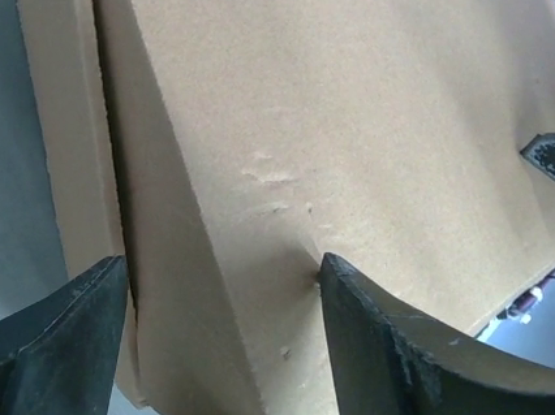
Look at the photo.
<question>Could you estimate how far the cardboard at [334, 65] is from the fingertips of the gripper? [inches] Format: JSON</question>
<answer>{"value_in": 2.9}</answer>
